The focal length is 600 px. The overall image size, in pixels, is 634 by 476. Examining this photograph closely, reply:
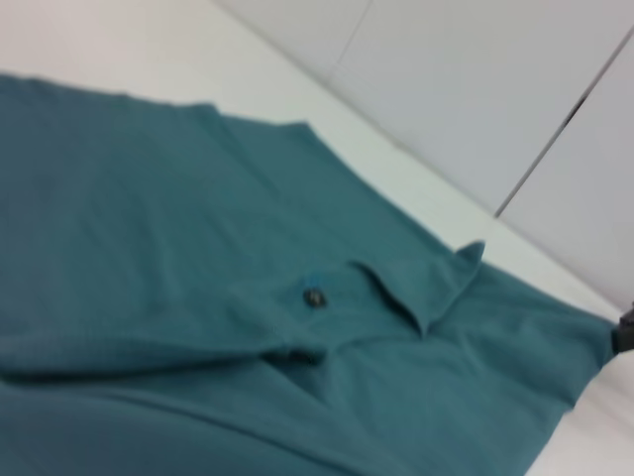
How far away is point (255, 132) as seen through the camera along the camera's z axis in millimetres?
652

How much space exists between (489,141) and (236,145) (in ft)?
1.557

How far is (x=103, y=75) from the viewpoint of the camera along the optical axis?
576mm

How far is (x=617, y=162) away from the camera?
2.690 feet

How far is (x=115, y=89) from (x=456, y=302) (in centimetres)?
36.6

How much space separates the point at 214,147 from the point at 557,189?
535 mm

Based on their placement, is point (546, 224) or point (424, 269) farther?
point (546, 224)

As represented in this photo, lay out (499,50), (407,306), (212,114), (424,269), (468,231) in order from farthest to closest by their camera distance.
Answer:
1. (499,50)
2. (468,231)
3. (212,114)
4. (424,269)
5. (407,306)

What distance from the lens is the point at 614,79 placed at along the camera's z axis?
32.05 inches

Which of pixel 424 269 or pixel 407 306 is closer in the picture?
pixel 407 306

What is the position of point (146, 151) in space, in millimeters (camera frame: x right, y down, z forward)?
(-131, -72, 484)

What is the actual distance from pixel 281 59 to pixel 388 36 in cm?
20.3

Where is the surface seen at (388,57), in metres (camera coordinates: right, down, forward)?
(0.130, -0.308, 1.009)

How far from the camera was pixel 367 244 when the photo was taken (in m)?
0.553

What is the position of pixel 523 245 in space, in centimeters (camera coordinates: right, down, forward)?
(30.1, 0.5, 85.7)

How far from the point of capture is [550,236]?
877 millimetres

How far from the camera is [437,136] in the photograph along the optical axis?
3.175 feet

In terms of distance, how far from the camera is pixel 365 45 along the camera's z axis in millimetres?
1034

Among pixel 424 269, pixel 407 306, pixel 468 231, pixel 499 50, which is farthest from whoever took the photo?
pixel 499 50

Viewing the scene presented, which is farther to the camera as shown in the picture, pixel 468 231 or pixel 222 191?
pixel 468 231

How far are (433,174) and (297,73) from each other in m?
0.306

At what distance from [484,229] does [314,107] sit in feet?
1.027

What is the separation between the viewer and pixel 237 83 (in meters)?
0.804
